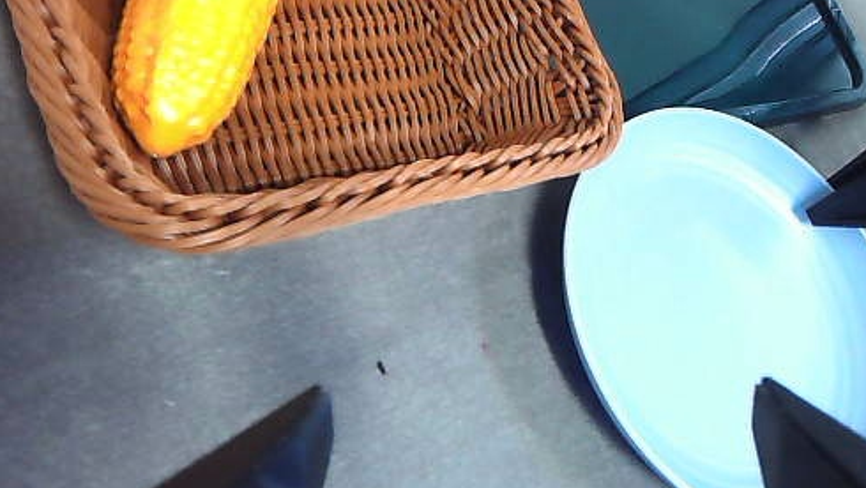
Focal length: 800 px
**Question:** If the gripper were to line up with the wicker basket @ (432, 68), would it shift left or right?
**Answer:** Left

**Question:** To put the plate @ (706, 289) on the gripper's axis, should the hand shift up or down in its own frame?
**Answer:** Down

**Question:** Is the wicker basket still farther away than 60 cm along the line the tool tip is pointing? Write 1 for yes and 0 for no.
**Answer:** 0

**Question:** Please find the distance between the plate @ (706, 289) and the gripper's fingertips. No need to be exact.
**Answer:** 28 cm

